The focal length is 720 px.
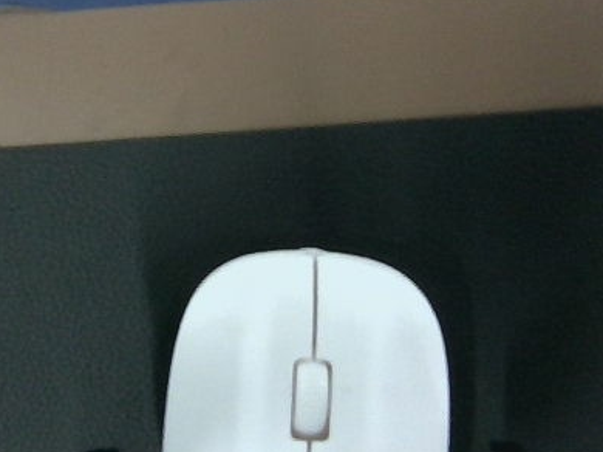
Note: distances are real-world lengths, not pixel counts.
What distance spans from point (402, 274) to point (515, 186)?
0.109 ft

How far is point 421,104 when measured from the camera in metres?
0.16

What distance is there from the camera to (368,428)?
0.15m

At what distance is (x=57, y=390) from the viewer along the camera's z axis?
0.527 ft

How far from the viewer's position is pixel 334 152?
15.7 cm

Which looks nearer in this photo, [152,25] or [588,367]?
[152,25]

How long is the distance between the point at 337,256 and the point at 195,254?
0.03m

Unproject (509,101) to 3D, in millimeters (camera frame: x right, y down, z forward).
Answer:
(45, -27, 158)

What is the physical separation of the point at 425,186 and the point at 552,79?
35mm

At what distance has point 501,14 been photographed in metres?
0.15

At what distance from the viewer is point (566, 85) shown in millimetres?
159

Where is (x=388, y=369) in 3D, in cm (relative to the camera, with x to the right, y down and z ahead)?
(1.7, 2.9, 14.6)

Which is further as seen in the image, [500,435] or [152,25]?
[500,435]

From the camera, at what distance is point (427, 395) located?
149 mm

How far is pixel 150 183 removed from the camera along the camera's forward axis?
0.15m

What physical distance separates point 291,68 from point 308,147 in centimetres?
1.7

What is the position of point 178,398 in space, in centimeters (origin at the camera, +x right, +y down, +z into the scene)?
(-2.5, 3.5, 14.4)

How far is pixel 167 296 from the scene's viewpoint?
15.9cm

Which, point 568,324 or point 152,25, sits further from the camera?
point 568,324

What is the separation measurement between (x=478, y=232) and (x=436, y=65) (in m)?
0.04

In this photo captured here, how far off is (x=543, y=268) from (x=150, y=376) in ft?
0.30
